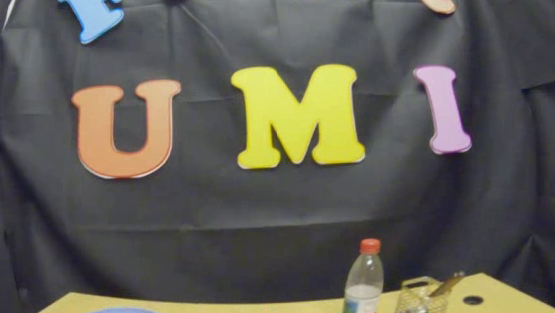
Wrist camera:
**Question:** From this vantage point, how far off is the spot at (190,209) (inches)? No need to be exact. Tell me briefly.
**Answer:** Close to 32 in.

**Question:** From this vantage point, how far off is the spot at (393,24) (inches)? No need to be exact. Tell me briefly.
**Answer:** Close to 38 in.

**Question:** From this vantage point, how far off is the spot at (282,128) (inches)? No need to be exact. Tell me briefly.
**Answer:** Close to 35 in.

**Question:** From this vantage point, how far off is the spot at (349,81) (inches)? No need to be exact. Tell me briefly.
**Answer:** Close to 36 in.

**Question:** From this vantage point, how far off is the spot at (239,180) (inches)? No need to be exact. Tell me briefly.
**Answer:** Close to 33 in.

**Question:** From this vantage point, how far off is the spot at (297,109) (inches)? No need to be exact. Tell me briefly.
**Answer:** Close to 35 in.

